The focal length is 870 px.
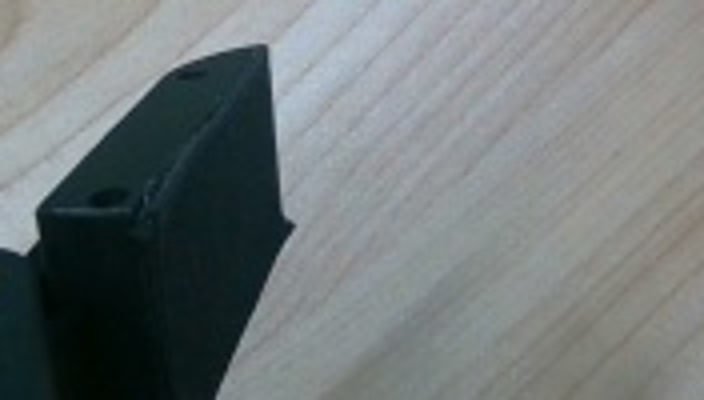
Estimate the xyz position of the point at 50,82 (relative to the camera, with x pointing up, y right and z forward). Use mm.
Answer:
(20, -50, 153)

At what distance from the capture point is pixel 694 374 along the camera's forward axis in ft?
0.411

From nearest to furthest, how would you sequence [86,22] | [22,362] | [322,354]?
[22,362], [322,354], [86,22]

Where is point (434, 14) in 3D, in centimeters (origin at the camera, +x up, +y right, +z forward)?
(3.4, 1.5, 15.6)

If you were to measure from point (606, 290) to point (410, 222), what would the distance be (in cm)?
3.2

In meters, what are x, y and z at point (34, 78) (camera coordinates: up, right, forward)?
(0.021, -0.053, 0.154)

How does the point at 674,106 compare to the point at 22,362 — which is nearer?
the point at 22,362

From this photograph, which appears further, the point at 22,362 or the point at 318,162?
the point at 318,162

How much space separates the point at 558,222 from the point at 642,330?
0.021 metres

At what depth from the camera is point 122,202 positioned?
0.074m

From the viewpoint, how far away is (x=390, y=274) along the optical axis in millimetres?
135

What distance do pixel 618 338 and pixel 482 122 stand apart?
42 millimetres

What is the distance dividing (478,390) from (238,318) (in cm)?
4.6

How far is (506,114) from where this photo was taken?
146 millimetres

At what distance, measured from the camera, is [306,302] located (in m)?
0.134

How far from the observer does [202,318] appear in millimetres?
84

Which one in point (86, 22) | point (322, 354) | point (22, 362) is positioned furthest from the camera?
point (86, 22)

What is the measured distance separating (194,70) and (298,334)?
0.161 feet

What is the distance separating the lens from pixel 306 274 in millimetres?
136

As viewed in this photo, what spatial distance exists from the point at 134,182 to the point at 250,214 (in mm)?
22

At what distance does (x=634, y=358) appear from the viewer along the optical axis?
5.00 inches

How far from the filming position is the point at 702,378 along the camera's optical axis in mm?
125
